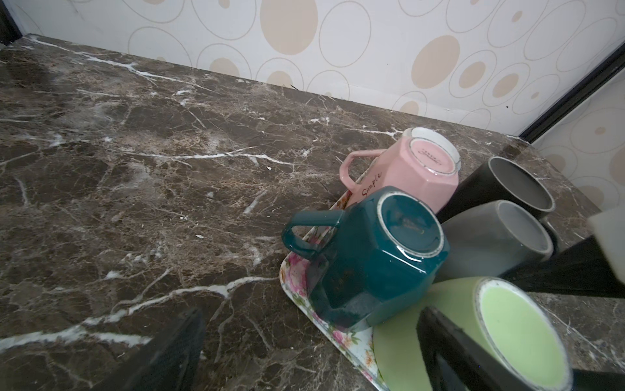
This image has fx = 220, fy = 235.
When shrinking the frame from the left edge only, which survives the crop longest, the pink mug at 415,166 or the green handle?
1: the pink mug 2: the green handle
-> 1: the pink mug
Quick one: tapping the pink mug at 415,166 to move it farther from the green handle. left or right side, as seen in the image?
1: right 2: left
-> 2: left
